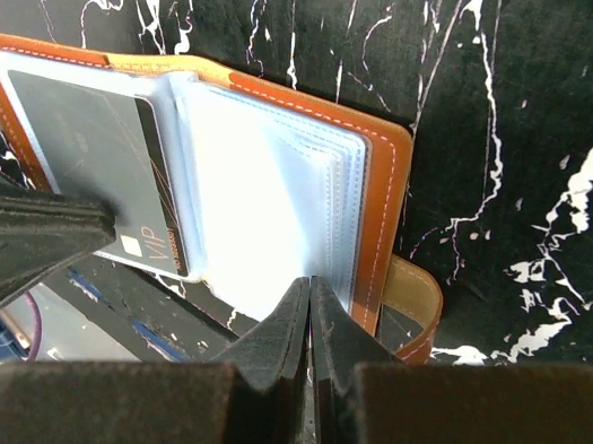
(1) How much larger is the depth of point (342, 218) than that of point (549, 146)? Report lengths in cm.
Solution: roughly 3.8 centimetres
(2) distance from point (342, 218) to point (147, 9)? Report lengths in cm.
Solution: roughly 9.0 centimetres
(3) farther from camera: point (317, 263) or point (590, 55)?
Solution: point (317, 263)
